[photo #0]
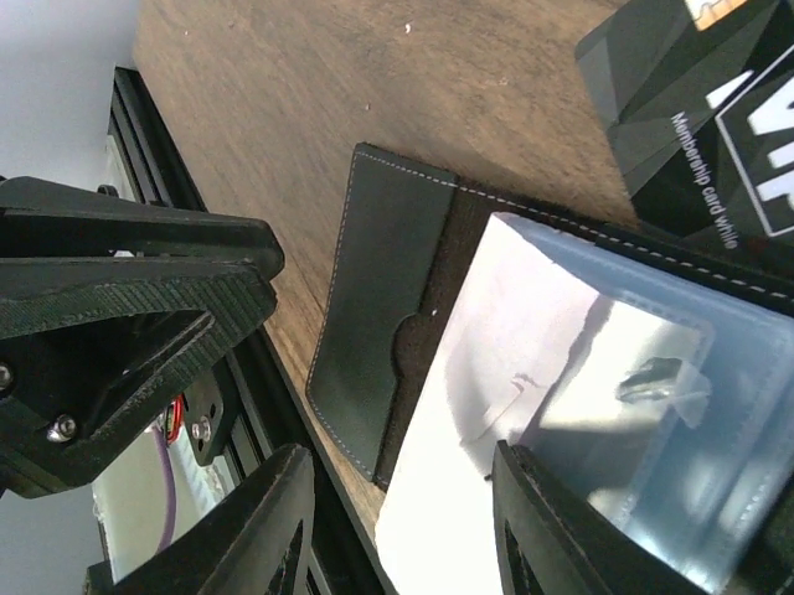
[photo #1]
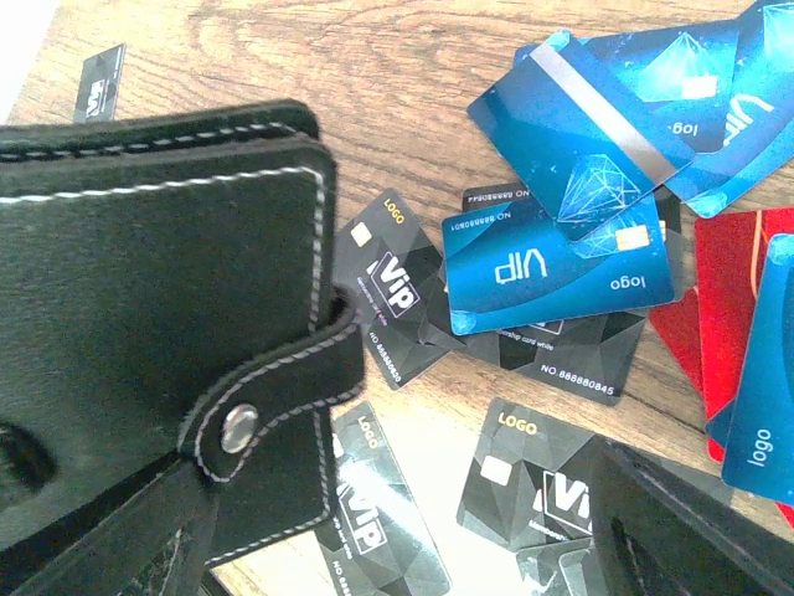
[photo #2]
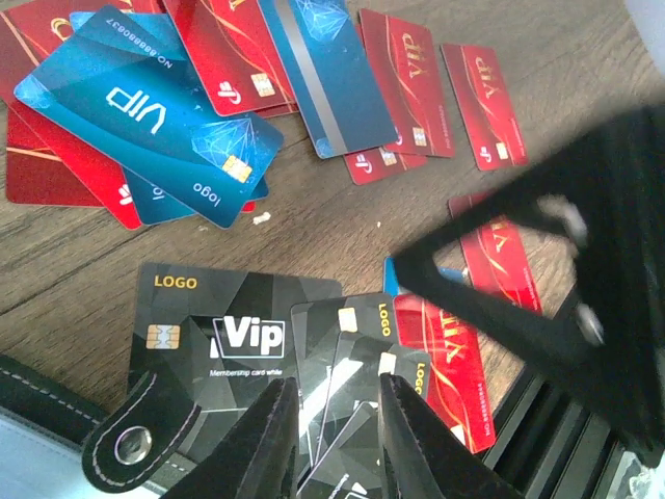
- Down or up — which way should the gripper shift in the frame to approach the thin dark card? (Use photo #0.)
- up
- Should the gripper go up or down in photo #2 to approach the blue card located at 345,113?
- up
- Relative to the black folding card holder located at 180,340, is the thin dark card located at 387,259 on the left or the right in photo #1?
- right
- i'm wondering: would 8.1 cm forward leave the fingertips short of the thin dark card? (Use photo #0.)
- no
